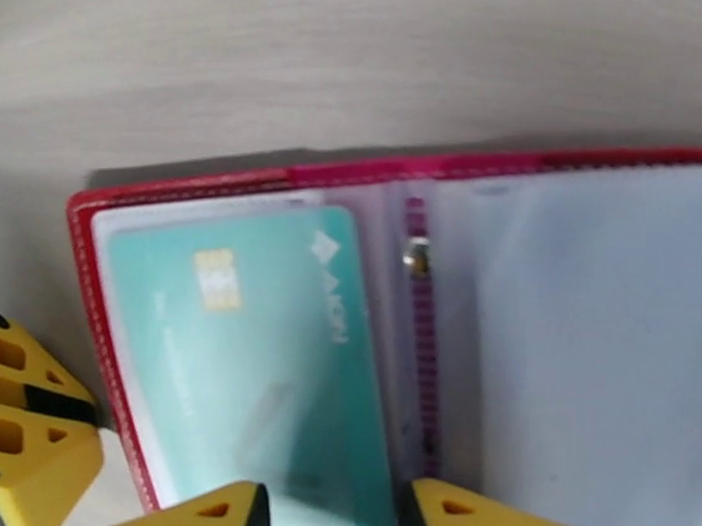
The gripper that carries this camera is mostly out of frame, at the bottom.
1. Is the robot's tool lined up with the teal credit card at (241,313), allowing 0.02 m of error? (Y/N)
N
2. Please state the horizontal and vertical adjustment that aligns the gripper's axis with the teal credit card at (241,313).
left by 0.021 m, up by 0.029 m
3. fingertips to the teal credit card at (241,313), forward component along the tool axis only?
about 0.023 m
